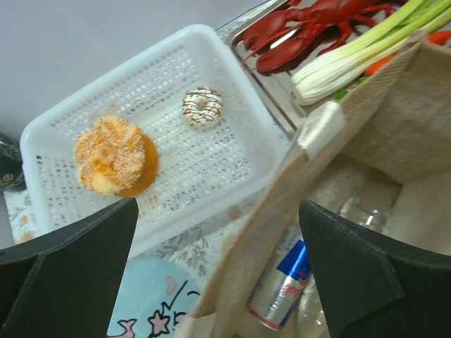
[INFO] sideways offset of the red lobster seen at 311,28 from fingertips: Right: 0.146 meters.
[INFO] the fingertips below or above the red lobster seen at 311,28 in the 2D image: Below.
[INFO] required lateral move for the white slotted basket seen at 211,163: Left.
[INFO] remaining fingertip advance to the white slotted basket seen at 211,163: 0.222 meters.
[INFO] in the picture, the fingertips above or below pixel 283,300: Above.
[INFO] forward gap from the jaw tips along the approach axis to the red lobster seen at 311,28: 0.379 meters.
